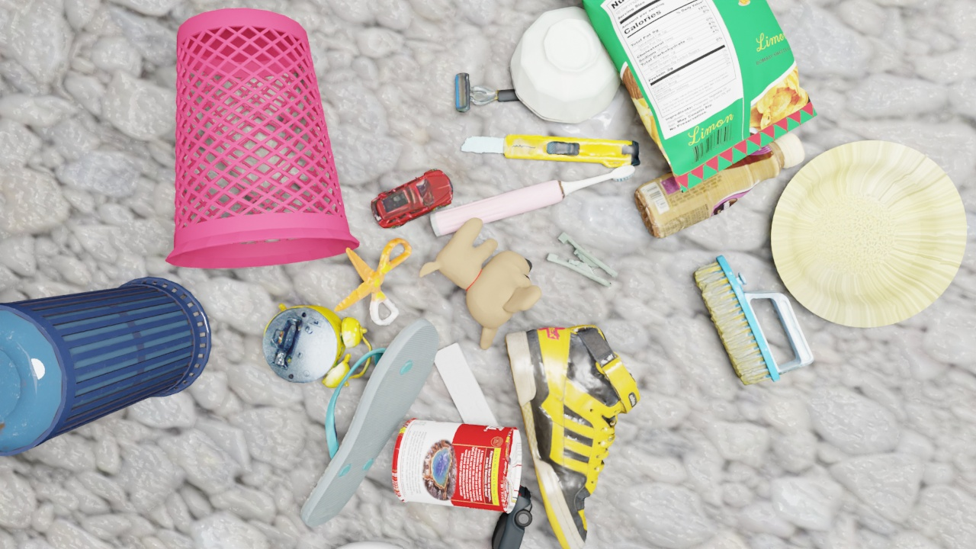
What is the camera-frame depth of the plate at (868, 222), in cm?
71.1
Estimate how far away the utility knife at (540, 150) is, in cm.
74.7
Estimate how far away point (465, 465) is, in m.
0.689
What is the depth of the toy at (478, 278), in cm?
72.7
